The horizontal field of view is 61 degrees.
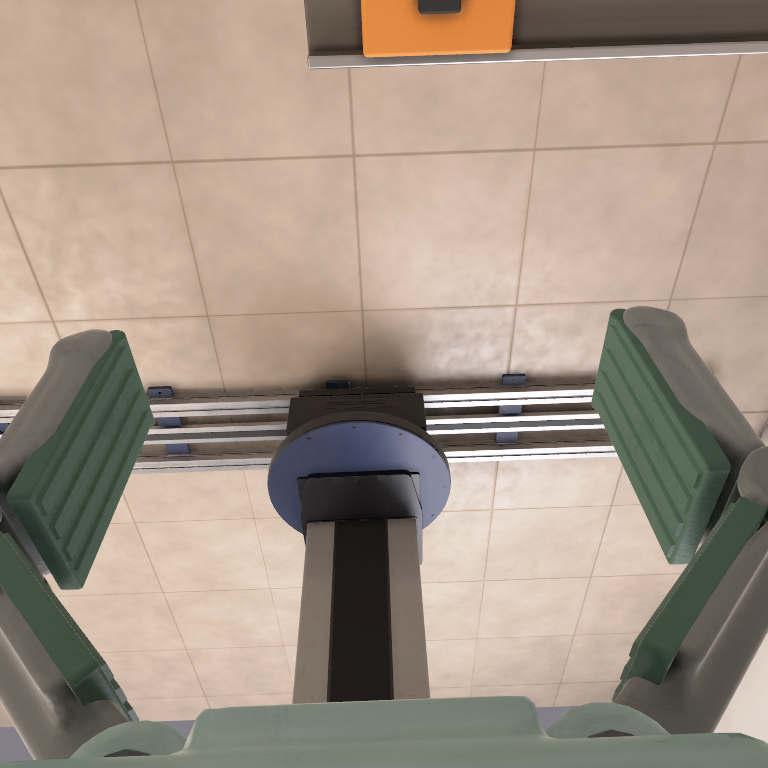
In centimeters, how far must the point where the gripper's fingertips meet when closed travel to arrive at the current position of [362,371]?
148.7

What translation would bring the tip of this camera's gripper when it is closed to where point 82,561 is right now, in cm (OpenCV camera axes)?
(-4.7, 3.3, -2.8)

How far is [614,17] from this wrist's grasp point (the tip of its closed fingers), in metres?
0.381

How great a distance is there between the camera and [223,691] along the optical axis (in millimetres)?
2605

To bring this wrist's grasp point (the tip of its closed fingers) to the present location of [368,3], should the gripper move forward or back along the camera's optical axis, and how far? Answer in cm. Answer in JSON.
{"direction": "forward", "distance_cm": 23.8}

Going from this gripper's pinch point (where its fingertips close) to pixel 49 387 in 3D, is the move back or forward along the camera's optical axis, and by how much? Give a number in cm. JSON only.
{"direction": "back", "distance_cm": 2.2}

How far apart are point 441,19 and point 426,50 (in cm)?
1.8

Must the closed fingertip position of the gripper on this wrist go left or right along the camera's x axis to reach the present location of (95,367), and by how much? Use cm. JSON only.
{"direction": "left", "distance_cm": 5.0}

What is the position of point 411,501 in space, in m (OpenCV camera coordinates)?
(0.066, 0.280, 1.545)

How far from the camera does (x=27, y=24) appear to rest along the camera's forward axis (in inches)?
44.58

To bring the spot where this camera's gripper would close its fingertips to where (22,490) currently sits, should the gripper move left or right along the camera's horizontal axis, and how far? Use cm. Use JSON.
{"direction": "left", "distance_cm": 5.0}

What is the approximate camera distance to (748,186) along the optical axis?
4.421 ft

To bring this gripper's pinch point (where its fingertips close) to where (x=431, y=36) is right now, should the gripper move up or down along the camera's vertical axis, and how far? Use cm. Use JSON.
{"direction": "up", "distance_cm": 20.3}

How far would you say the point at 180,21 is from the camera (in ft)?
3.725

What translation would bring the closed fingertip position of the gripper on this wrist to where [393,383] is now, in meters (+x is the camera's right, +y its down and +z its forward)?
(0.027, 0.003, 1.512)

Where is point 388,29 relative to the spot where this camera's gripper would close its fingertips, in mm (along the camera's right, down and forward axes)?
(6, -206, 247)

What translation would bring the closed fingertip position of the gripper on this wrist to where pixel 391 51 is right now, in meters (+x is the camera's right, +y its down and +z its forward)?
(0.007, -0.197, 0.254)

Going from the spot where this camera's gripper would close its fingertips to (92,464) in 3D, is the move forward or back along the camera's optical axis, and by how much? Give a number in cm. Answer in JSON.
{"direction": "back", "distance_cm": 2.4}

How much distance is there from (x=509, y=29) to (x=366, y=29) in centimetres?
8.5

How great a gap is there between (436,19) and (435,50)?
17mm
